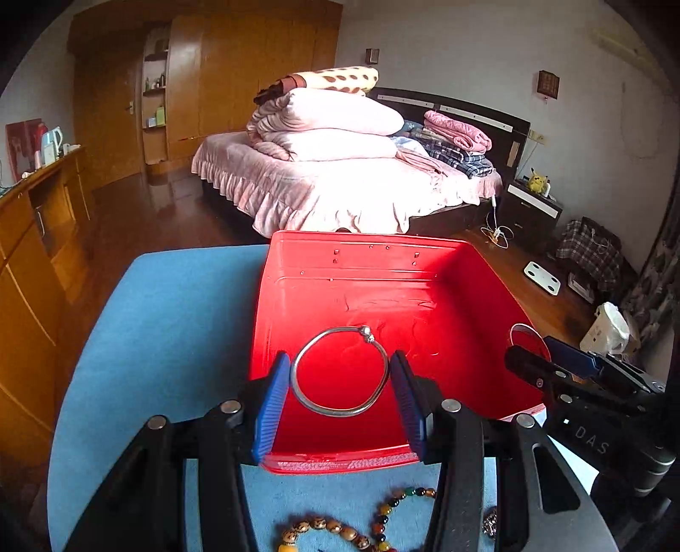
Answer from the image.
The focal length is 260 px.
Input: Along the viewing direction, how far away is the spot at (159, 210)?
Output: approx. 1.71 m
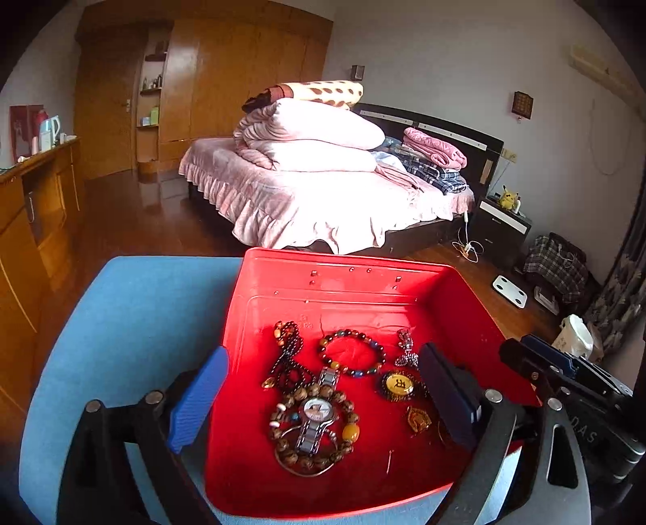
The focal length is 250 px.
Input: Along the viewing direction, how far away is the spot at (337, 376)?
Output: approx. 0.21 m
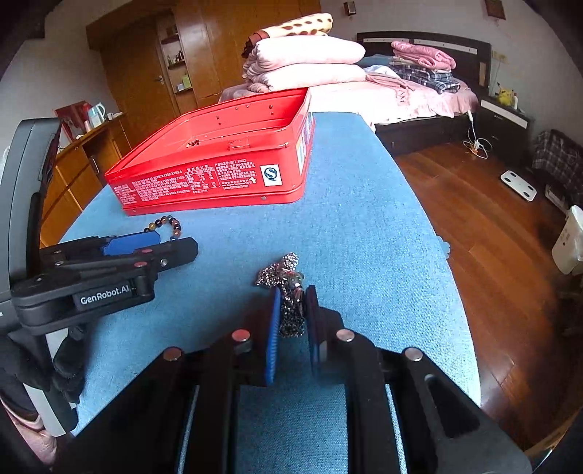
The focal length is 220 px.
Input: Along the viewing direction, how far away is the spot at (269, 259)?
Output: approx. 0.16 m
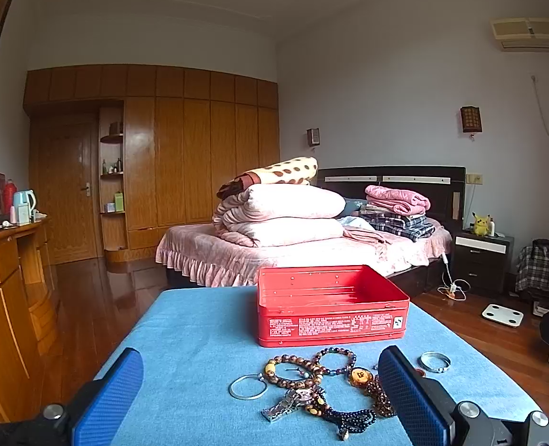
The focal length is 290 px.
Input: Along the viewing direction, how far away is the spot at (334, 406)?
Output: approx. 0.28 m
